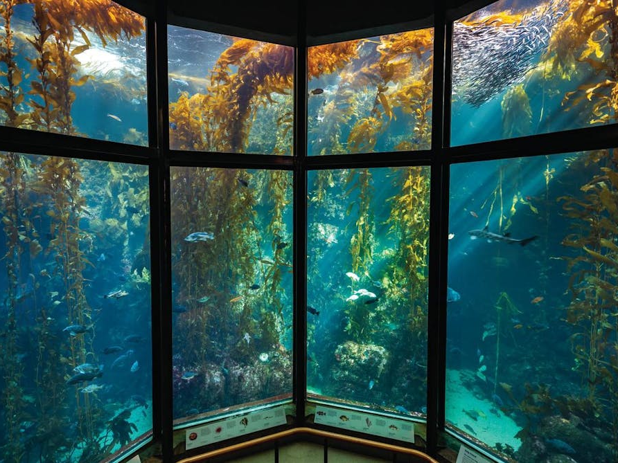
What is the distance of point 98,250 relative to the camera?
3.41 metres

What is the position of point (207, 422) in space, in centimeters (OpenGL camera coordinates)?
(-92, -174, -288)

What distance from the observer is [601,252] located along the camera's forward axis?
2160mm

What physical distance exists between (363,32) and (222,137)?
64.1 inches

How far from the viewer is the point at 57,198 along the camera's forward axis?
94.7 inches

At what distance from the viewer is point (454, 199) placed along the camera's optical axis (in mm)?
2699

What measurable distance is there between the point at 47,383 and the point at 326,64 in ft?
12.2

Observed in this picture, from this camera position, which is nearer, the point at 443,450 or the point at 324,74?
the point at 443,450

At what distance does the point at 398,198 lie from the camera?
3.46 meters

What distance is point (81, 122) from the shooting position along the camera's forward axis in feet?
8.03

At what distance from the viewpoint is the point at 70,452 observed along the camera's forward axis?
242cm

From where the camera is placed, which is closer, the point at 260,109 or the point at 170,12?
the point at 170,12

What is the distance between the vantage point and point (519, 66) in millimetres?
2557

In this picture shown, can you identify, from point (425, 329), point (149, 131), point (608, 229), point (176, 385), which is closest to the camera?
point (608, 229)

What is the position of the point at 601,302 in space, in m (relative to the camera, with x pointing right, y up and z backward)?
(1.89, -0.46, -2.12)

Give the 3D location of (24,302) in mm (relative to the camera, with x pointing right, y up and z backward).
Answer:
(-2274, -570, -2493)

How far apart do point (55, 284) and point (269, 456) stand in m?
2.39

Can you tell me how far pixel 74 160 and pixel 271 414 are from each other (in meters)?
2.82

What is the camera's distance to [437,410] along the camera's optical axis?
2743 mm

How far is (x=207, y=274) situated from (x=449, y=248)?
2.28 meters

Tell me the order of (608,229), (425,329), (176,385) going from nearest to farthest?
(608,229) < (176,385) < (425,329)

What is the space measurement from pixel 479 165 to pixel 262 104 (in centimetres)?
315
